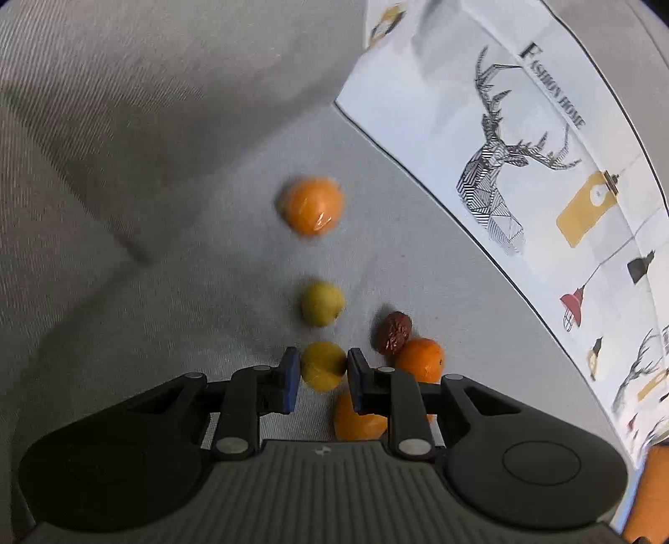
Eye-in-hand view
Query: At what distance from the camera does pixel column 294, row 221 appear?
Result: About 195 mm.
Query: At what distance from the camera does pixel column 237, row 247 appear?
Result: About 188 mm.
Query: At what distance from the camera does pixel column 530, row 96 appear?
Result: About 262 mm.
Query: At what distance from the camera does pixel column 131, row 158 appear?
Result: About 86 mm.
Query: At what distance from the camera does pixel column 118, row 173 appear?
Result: About 86 mm.
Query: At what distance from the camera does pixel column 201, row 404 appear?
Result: About 84 mm.
